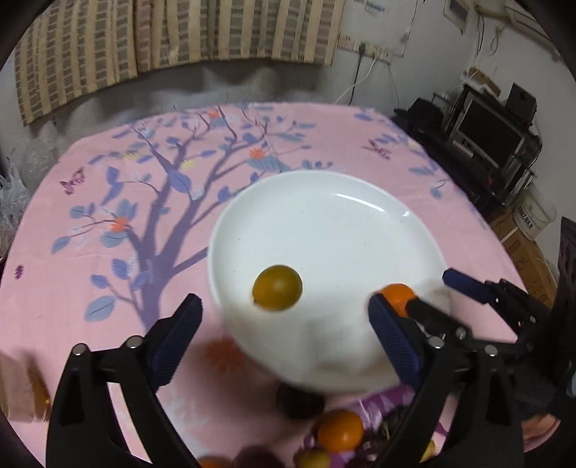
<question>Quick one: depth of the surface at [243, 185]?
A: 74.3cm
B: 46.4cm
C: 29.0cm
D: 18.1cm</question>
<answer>C</answer>
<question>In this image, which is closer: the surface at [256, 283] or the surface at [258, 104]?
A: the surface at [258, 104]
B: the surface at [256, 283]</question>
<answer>B</answer>
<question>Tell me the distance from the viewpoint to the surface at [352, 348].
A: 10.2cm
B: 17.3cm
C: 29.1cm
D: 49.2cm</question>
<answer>B</answer>
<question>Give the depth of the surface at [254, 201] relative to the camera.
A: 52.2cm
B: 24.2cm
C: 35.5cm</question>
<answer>B</answer>
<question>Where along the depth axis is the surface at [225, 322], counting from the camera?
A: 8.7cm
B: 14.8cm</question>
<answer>B</answer>
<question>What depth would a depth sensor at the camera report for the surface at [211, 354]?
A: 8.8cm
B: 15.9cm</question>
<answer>B</answer>
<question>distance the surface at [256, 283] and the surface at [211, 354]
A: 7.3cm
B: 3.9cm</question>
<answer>A</answer>
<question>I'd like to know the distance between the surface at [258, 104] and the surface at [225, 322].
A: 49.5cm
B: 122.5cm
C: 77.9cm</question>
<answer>A</answer>
